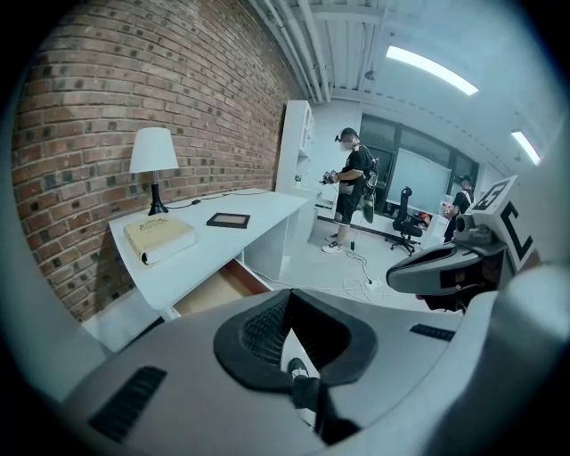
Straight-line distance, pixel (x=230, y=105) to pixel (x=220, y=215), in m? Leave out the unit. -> 0.881
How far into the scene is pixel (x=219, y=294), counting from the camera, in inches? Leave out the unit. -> 17.9
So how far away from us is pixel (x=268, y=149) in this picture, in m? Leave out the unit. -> 1.467
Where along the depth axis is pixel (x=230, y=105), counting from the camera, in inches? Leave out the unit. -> 29.5
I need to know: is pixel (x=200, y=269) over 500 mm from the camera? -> No.
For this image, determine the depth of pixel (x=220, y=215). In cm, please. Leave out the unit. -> 53.5
